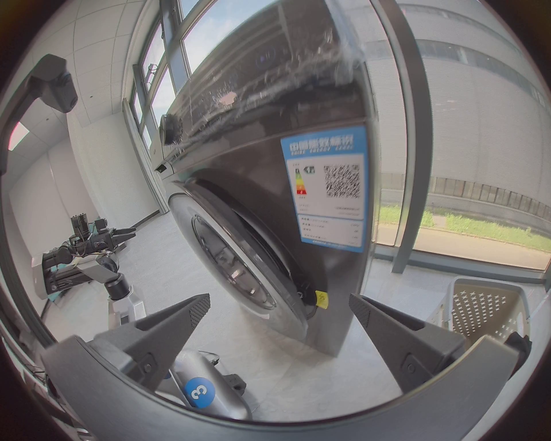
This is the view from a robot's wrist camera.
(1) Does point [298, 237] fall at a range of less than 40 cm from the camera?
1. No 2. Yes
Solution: 2
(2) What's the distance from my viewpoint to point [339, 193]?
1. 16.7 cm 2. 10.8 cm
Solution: 2
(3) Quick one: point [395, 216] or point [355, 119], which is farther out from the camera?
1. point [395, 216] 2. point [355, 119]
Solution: 1
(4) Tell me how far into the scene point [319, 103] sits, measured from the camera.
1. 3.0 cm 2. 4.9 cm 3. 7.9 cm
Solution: 3
